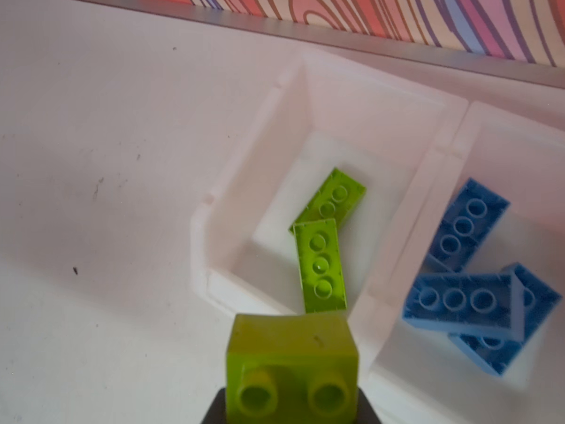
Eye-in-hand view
Operator: Compute the norm of the vector from the point at x=165, y=297 to the point at x=404, y=127. [metres] Answer in a sentence.
Robot: The distance separating the point at x=165, y=297 and the point at x=404, y=127 is roughly 0.229 metres.
Operator: Compute the norm of the vector from the point at x=284, y=184 to the point at x=282, y=254. [metres] Answer in a sentence.
Robot: The distance separating the point at x=284, y=184 and the point at x=282, y=254 is roughly 0.059 metres.
Operator: Compute the norm of the vector from the point at x=61, y=70 to the point at x=256, y=134. [metres] Answer in a sentence.
Robot: The distance separating the point at x=61, y=70 and the point at x=256, y=134 is roughly 0.316 metres.
Operator: Camera distance of the point at x=415, y=235 in metres? Answer in a sentence.
Robot: The distance between the lens and the point at x=415, y=235 is 0.172 metres.
Operator: Under 0.16 metres from the camera, the point at x=282, y=254?
Robot: no
Operator: Looking from the camera, how much further away is the point at x=165, y=297 than the point at x=404, y=127 in metres? Answer in a sentence.
Robot: The distance from the camera to the point at x=165, y=297 minus the distance to the point at x=404, y=127 comes out to 0.043 metres.
Operator: Is the point at x=284, y=184 farther from the camera than the point at x=61, y=70, or is it the other way around? Answer in a sentence.
Robot: Checking the point at x=284, y=184 against the point at x=61, y=70, the farther from the camera turns out to be the point at x=61, y=70.
